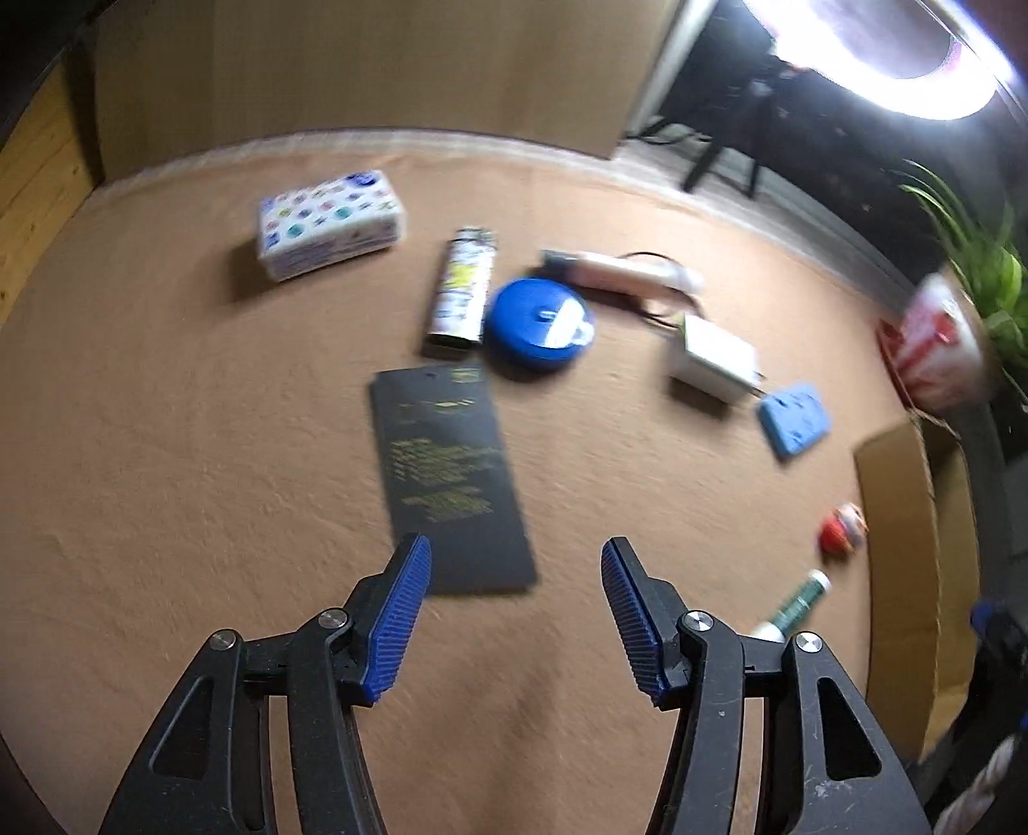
Q: Toward the dark rectangular card: must the small figurine shift left or right in the frame?
A: Left.
Q: Going by the image alone, is the small figurine on the right or the left of the blue round disc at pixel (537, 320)?
A: Right.
Q: If the robot picked up the small figurine, which way would it have to carry it in the image to reach the blue round disc, down or up?
A: Up.
Q: Does the dark rectangular card measure narrower than 6.8 cm? True or false?
A: True.
